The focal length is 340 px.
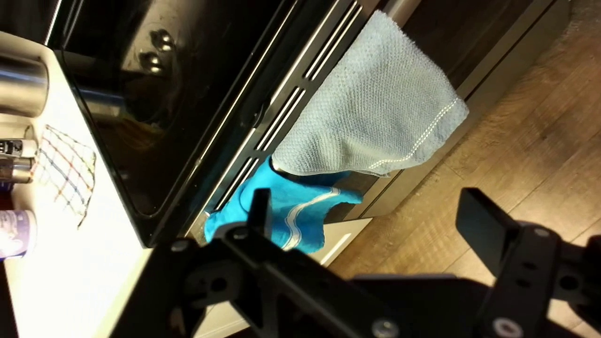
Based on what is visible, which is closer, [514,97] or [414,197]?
[514,97]

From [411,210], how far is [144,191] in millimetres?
950

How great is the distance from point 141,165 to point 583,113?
3.674 feet

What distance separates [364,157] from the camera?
0.488 metres

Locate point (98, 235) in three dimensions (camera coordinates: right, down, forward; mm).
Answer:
(-336, 109, 569)

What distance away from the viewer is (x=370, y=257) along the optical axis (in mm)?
1300

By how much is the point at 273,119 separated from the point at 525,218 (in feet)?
3.025

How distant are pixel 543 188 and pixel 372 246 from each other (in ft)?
1.894

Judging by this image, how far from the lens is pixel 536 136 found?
101.5 cm

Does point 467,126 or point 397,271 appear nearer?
point 467,126

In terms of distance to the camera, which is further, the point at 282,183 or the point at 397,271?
the point at 397,271

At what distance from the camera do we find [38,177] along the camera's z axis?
75.2 centimetres

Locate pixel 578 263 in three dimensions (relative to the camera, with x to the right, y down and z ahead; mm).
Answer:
(89, 30, 111)

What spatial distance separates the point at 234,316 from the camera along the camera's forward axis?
0.978 m

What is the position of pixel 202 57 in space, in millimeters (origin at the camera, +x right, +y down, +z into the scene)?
(-127, -143, 437)

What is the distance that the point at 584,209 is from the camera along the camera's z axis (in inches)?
37.07

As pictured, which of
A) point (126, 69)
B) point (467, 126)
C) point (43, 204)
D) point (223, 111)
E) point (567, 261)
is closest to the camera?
point (567, 261)

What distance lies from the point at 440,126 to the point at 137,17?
0.503m

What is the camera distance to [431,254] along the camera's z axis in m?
1.173

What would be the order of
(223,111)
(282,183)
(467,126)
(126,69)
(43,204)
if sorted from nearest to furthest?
(223,111) → (282,183) → (126,69) → (43,204) → (467,126)

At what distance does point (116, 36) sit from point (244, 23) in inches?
13.31

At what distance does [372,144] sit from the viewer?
46.3cm

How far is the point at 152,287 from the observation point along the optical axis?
90mm
